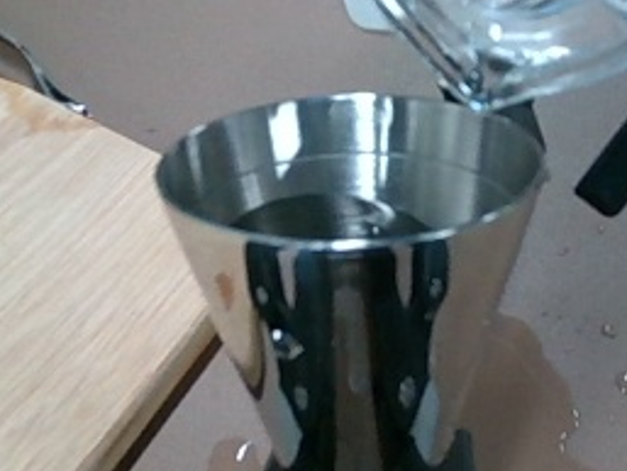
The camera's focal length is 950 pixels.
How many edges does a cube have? 12 edges
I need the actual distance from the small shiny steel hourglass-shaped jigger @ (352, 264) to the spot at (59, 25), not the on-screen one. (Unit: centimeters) ~23.3 centimetres.
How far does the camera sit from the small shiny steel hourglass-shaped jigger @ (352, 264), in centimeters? ~9.3 centimetres.
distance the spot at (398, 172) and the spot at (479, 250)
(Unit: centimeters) ~3.4 centimetres.
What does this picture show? A shiny, tapered metal cup holding some liquid stands on a wet brownish surface, with a clear vessel above its rim and a pale wooden board to the left.
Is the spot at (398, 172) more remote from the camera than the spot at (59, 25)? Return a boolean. False
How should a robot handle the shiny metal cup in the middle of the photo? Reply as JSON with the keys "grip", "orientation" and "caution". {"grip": "close gently but firmly on the outer sides, as polished metal can be slippery when wet", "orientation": "keep it upright with the open rim facing up", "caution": "move slowly so that nothing inside spills"}
